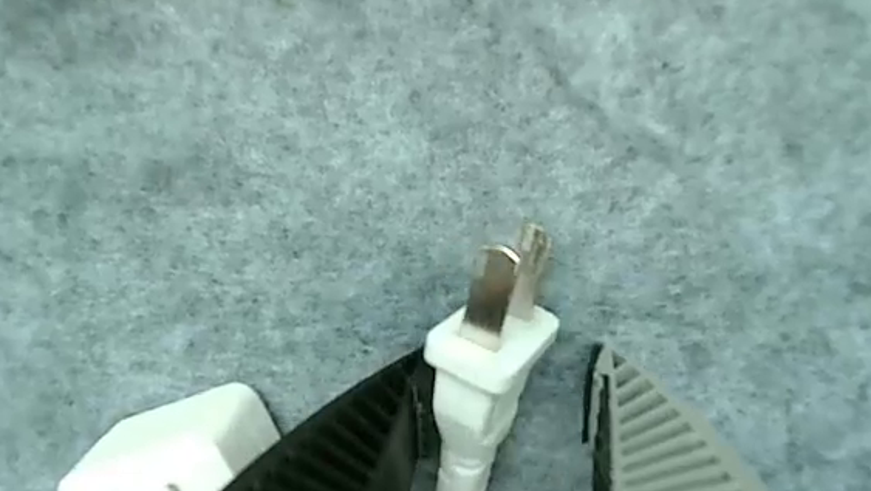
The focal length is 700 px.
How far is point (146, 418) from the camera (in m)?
0.122
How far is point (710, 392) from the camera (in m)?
0.123
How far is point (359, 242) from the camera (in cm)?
11.5
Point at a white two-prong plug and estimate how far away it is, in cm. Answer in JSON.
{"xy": [486, 347], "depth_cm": 10.8}
